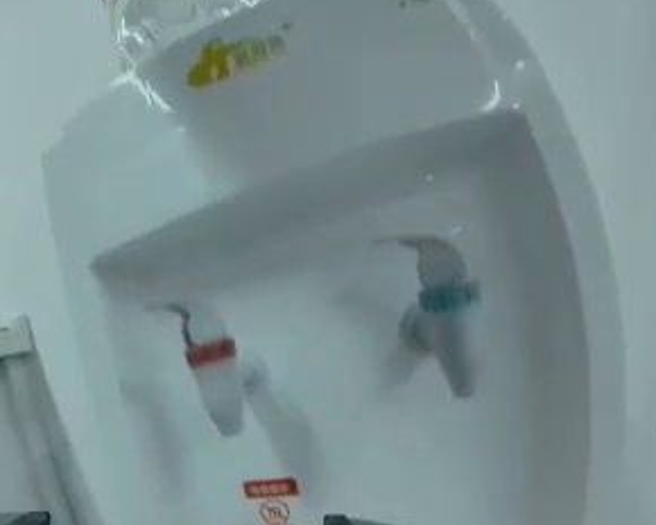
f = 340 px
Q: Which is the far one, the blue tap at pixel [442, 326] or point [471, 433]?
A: point [471, 433]
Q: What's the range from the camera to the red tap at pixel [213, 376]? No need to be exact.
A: 14 centimetres
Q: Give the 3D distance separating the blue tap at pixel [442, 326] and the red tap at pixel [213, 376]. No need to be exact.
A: 10 centimetres
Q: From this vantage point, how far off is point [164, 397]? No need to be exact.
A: 18 centimetres
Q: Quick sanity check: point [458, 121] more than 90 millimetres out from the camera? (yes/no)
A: yes
